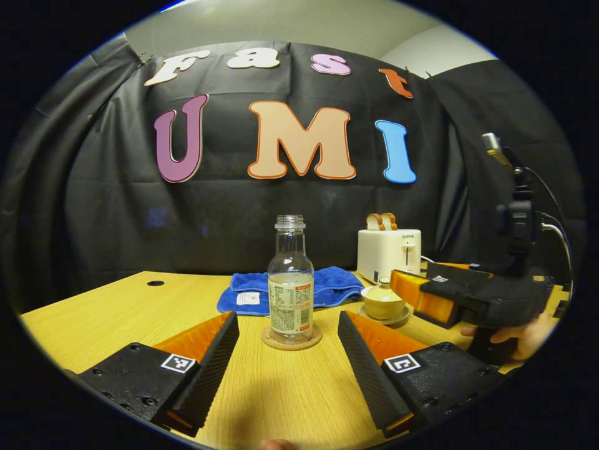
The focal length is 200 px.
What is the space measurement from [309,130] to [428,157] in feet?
1.540

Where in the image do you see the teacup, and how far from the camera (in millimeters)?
(384, 304), 259 millimeters

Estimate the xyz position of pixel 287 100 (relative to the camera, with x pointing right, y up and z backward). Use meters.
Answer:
(-0.035, 0.484, -0.562)

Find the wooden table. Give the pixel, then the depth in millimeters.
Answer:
(140, 309), 267 millimeters

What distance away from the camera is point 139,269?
0.507 metres

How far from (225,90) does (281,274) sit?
74.5 centimetres

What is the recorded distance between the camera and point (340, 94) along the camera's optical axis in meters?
0.596

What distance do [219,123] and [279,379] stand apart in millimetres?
724

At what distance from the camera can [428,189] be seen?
0.609 m

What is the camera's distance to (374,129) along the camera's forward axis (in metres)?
0.621

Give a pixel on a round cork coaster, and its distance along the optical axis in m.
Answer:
(293, 345), 0.222 m

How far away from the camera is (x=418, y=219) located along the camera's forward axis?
2.058ft

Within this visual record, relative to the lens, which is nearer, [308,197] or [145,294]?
[145,294]

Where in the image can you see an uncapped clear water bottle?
(290, 281)

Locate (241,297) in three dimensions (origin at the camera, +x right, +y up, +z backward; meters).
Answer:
(-0.121, -0.174, -0.384)

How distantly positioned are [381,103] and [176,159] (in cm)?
79.7

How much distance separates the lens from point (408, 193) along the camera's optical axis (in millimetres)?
628

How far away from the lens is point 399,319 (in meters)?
0.259

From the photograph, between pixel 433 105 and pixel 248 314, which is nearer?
pixel 248 314

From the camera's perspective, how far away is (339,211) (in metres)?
0.602
